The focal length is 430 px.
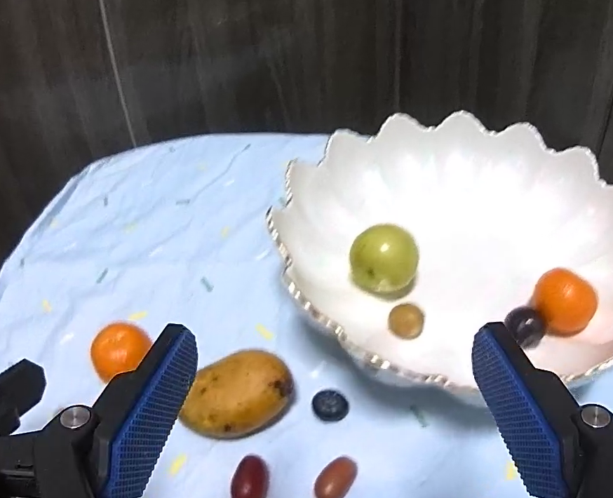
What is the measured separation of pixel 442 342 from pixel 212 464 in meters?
0.162

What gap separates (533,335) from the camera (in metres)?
0.241

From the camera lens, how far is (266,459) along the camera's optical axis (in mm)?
228

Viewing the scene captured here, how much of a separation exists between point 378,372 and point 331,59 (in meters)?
0.535

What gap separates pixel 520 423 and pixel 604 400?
0.676 ft

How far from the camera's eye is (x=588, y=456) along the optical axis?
6.3 cm

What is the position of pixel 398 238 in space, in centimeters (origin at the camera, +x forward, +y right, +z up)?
(28.3, 6.1, 0.7)

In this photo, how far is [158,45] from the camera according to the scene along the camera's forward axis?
19.21 inches

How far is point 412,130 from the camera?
376 millimetres

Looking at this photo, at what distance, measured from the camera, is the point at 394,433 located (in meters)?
0.233

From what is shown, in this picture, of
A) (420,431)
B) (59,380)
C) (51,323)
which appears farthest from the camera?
(51,323)

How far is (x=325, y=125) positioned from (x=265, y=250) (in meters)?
0.384

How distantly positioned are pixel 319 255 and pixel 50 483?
264mm

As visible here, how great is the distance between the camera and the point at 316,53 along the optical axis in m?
0.595

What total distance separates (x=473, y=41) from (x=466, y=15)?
0.124ft

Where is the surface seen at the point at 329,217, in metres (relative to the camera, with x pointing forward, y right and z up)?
(0.343, 0.018, 0.025)

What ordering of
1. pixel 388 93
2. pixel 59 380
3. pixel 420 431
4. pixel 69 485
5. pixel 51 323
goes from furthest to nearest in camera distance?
pixel 388 93
pixel 51 323
pixel 59 380
pixel 420 431
pixel 69 485

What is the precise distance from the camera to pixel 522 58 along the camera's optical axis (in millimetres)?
435

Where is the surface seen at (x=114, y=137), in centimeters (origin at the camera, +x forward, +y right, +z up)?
(53.5, -26.4, 14.6)

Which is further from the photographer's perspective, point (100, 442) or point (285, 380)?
point (285, 380)

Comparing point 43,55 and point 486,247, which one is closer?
point 486,247

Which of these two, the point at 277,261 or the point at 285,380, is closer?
the point at 285,380

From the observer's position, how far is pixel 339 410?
24.1cm
